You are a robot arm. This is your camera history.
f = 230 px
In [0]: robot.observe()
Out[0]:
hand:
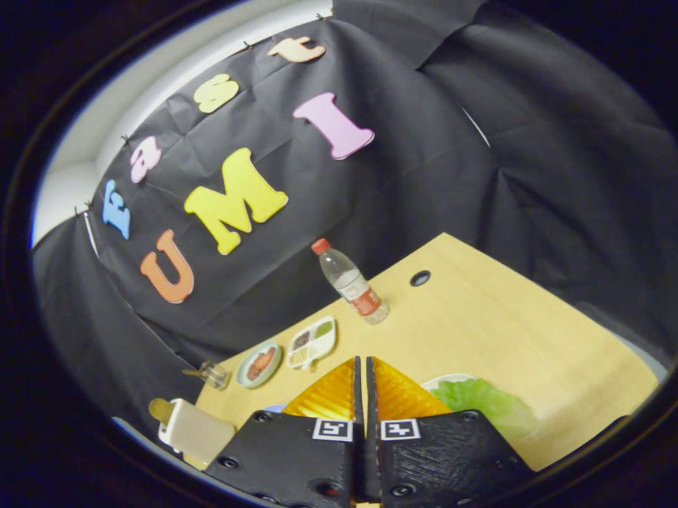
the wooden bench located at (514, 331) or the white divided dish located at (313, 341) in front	the wooden bench
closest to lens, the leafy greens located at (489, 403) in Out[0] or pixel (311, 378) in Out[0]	the leafy greens located at (489, 403) in Out[0]
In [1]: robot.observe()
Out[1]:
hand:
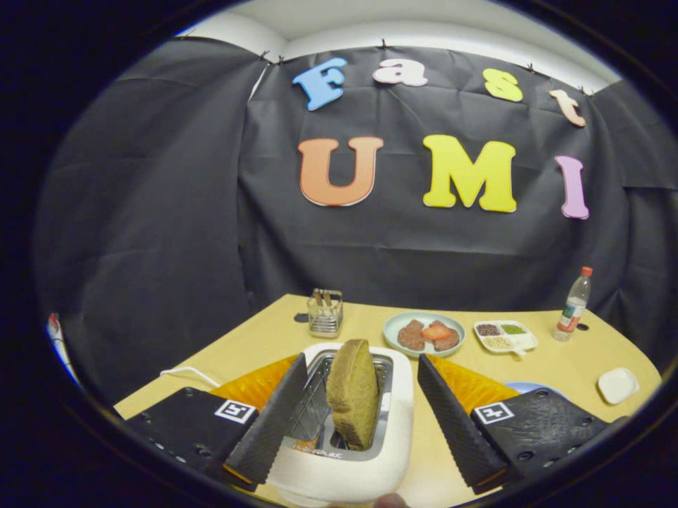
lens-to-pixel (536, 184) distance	57.1 cm
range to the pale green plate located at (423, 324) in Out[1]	54.3 cm
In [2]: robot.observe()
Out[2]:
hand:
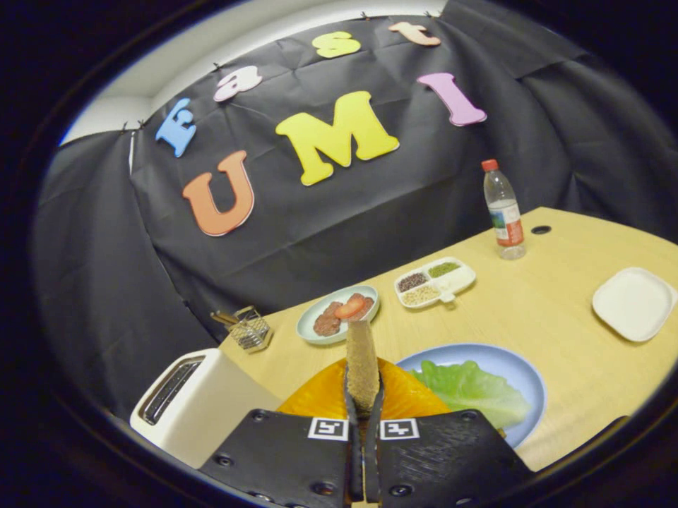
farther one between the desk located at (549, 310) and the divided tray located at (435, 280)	the divided tray
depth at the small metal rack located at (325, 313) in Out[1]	50.6 cm
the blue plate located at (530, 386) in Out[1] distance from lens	20.2 cm
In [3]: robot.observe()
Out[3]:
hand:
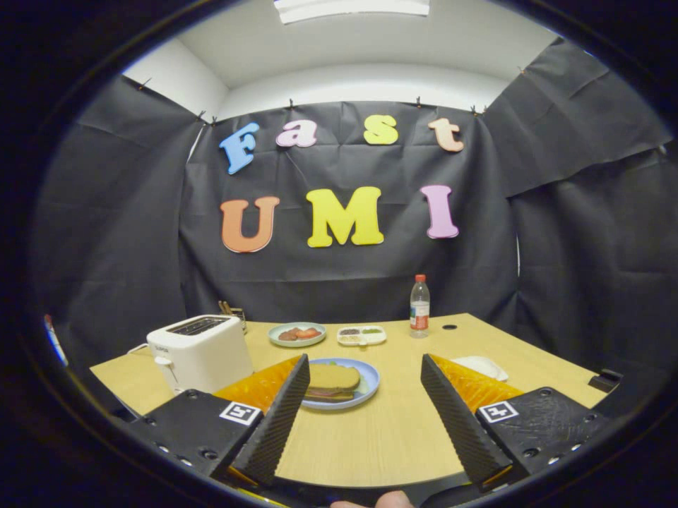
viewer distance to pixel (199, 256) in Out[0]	79.8 cm
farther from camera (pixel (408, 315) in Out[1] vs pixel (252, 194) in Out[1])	pixel (252, 194) in Out[1]
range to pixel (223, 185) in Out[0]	72.6 cm
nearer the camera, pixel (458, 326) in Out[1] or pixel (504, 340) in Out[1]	pixel (504, 340) in Out[1]
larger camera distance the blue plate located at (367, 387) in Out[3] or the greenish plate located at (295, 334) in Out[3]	the greenish plate
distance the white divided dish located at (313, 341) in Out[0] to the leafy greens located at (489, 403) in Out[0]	44.0 cm
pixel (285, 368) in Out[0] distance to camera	50.8 cm
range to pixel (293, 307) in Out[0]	85.3 cm
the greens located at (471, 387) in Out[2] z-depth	14.9 cm
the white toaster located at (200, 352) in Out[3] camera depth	28.1 cm
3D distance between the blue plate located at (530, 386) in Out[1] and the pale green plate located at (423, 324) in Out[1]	35.3 cm
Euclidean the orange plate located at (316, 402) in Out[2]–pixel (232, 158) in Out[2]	91.1 cm
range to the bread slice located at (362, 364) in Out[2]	10.7 cm
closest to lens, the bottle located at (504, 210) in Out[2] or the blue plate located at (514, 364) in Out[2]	the blue plate
